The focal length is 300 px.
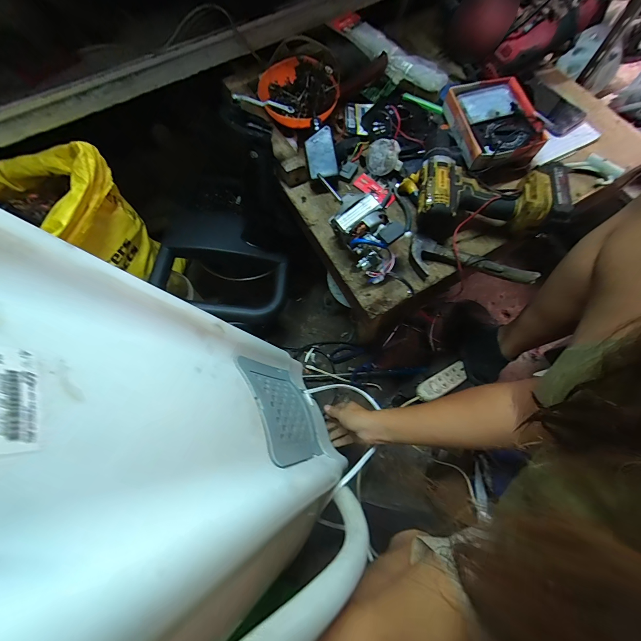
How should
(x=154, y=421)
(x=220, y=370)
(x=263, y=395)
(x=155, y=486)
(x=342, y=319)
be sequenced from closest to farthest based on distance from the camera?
(x=155, y=486)
(x=154, y=421)
(x=220, y=370)
(x=263, y=395)
(x=342, y=319)

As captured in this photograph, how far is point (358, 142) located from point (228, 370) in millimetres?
488

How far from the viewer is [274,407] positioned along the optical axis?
0.408m

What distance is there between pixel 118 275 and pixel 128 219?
18.78 inches

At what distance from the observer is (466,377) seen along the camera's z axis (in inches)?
27.80

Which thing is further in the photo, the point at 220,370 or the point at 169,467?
the point at 220,370

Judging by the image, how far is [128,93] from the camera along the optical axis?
58.0 cm

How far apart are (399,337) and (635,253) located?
1.563ft

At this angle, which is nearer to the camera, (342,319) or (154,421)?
(154,421)

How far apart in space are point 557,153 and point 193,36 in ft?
2.318

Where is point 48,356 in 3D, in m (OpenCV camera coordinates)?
(-0.153, 0.020, 0.167)

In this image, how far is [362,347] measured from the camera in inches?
31.22

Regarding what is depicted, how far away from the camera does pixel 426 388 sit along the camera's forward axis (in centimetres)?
66.4

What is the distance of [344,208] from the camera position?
1.497ft

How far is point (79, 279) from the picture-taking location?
212 mm

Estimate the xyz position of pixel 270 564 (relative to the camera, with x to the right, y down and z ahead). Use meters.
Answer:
(-0.065, 0.318, 0.388)

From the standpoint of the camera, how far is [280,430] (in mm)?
392

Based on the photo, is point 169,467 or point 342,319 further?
point 342,319

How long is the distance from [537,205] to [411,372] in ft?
1.425

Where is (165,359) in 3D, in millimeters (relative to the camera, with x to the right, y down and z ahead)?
(-133, 34, 255)

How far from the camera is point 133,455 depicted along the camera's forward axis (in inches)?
7.17

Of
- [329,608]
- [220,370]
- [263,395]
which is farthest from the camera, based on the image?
[263,395]

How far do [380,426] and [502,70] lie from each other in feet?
2.331
